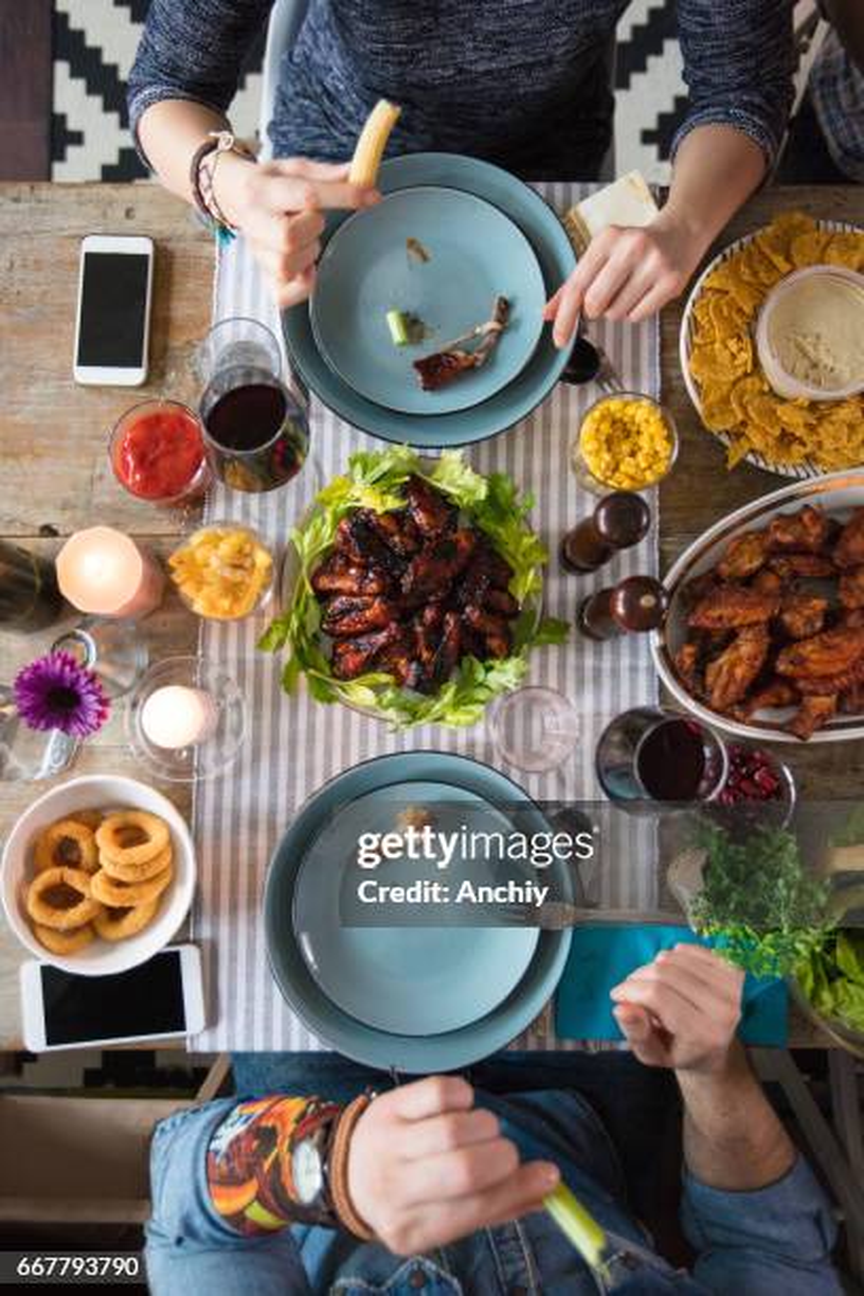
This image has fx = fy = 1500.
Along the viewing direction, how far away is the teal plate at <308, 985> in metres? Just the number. 1.32
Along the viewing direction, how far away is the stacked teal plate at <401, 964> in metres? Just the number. 1.33
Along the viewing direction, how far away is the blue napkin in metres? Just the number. 1.34
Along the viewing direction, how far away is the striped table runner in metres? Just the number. 1.36
